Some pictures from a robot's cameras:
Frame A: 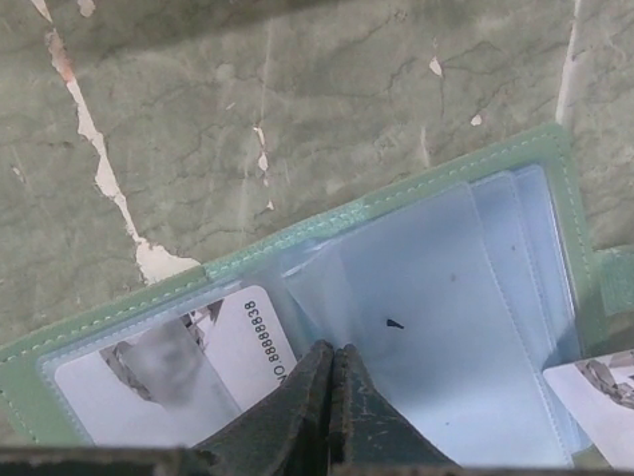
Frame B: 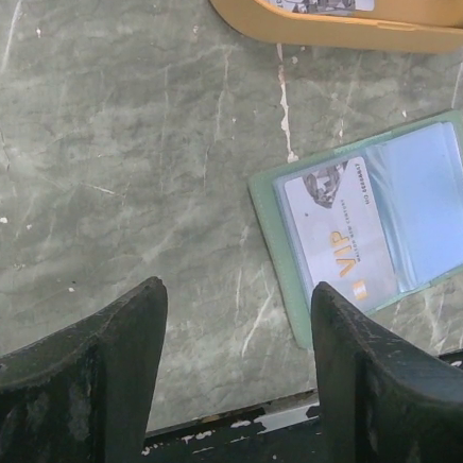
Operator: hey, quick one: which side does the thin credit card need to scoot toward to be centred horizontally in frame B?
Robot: left
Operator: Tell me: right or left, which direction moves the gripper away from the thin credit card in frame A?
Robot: right
